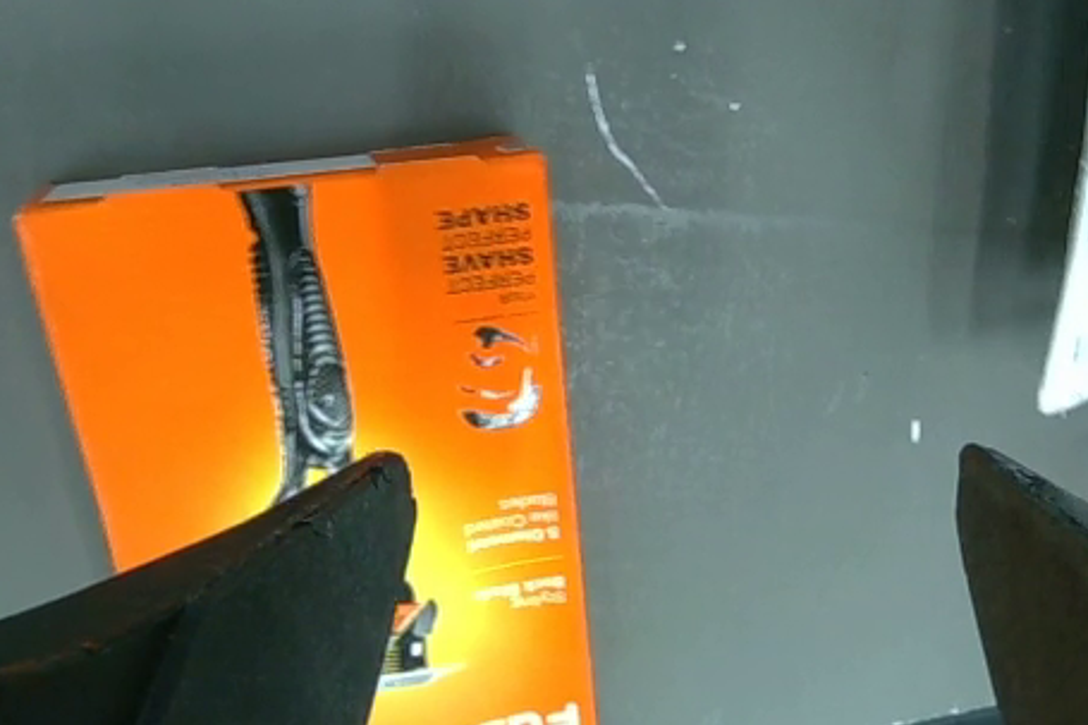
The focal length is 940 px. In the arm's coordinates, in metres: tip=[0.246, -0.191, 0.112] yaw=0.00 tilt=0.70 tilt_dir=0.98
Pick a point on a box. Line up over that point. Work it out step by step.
Box: at (261, 326)
Going straight down, the gripper lands at: (548, 349)
Gap right in the picture ≈ -0.059 m
Gap up in the picture ≈ 0.012 m
Picture right, in the arm's axes = (cos(yaw), sin(yaw)) = (cos(0.00), sin(0.00)) = (1.000, 0.000)
Picture up, in the arm's axes = (-sin(yaw), cos(yaw)) = (0.000, 1.000)
Move = gap right * picture right + gap up * picture up = -0.059 * (1.000, 0.000) + 0.012 * (0.000, 1.000) = (-0.059, 0.012) m
Goal = tip + move = (0.246, -0.191) + (-0.059, 0.012) = (0.187, -0.179) m
Distance to move = sqrt((-0.059)^2 + 0.012^2) = 0.060 m
Lined up to begin with (within 0.02 m)? 0.060 >= 0.02, so no
